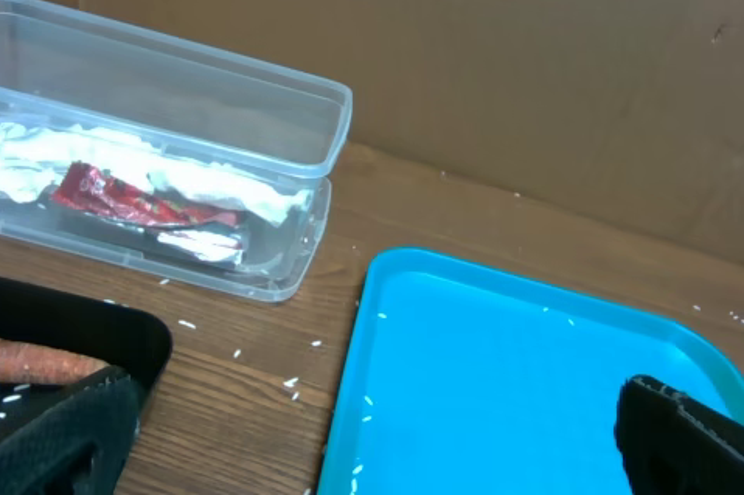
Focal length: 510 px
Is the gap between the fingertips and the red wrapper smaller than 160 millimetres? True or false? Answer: False
